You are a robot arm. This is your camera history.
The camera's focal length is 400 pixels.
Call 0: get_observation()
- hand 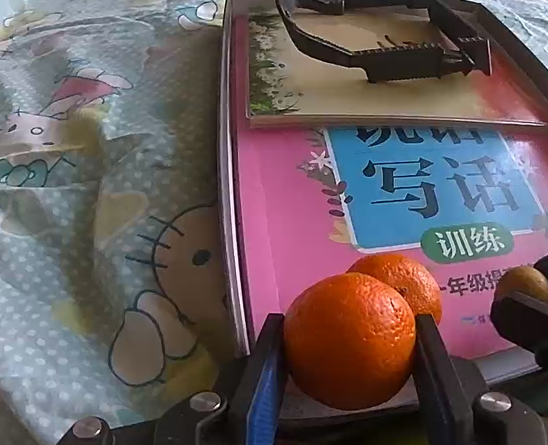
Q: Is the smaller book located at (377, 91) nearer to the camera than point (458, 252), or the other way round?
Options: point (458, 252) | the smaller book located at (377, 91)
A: point (458, 252)
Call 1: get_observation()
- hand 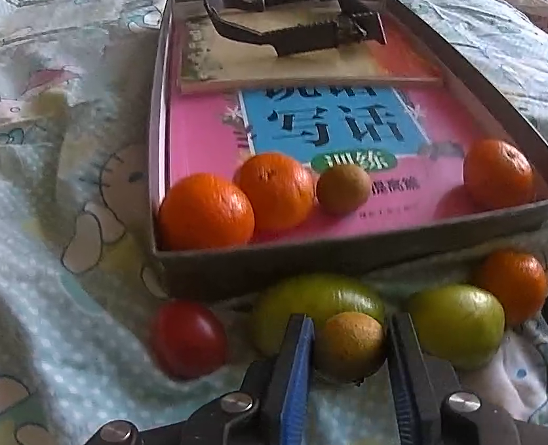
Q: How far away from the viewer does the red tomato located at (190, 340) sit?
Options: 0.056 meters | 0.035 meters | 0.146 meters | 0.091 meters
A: 0.146 meters
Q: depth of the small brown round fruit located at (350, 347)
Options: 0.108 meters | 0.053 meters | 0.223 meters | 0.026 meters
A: 0.108 meters
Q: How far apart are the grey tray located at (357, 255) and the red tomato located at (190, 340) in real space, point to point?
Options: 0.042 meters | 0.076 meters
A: 0.076 meters
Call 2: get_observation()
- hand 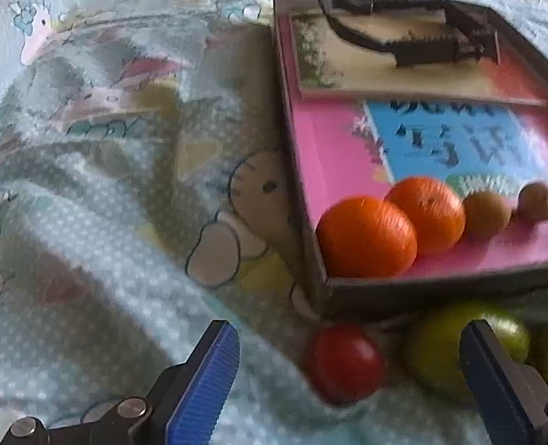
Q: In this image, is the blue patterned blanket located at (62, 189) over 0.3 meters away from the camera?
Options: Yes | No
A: No
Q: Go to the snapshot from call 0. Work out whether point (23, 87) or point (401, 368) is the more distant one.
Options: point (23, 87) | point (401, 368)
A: point (23, 87)
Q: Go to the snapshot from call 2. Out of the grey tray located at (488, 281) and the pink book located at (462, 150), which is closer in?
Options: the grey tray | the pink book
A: the grey tray
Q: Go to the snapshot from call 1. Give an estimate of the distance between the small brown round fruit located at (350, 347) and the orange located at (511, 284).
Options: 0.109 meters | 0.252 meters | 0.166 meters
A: 0.109 meters
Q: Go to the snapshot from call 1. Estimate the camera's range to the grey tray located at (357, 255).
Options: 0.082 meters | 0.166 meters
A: 0.166 meters
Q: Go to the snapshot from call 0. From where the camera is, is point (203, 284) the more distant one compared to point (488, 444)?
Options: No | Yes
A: Yes
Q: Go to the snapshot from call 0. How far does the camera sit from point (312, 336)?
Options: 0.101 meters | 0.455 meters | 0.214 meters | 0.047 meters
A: 0.101 meters
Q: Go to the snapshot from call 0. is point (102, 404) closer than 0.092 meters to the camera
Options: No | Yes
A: No
